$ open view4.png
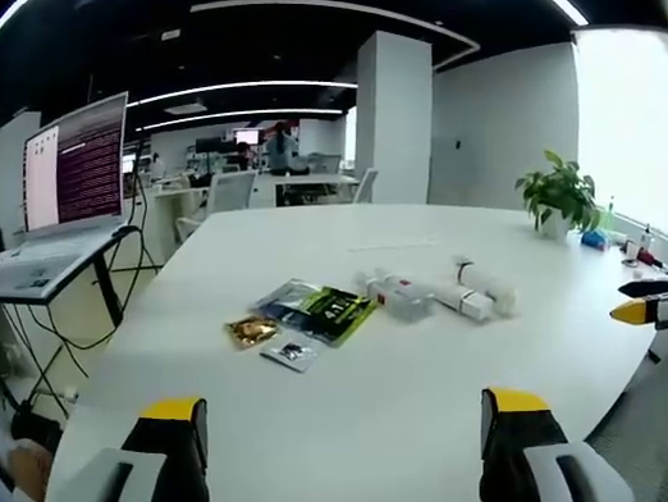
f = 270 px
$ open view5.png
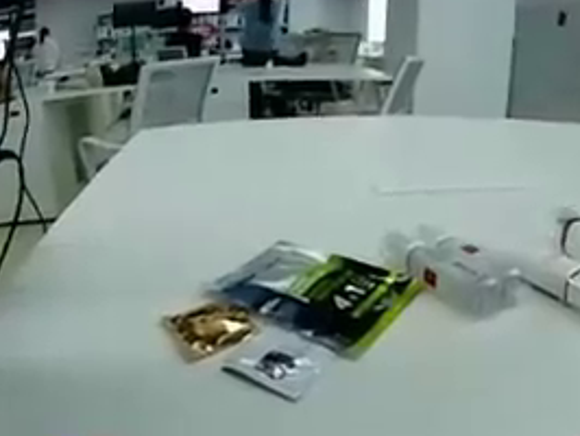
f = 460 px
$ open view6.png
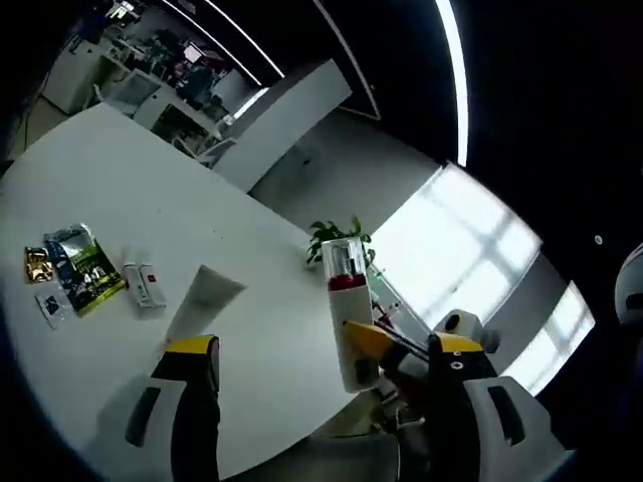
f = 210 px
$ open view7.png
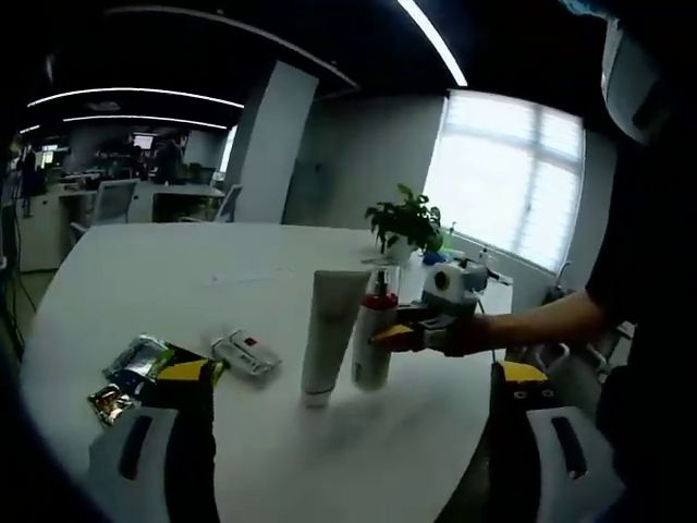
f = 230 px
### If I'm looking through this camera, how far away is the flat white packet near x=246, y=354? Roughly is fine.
0.3 m

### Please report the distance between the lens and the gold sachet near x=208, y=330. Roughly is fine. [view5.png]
0.3 m

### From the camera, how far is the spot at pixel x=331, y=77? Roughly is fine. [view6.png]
2.5 m

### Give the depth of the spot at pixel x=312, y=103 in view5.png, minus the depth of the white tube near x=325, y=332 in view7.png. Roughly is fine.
3.3 m

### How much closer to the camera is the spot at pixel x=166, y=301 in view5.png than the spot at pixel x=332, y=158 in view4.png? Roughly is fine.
3.4 m

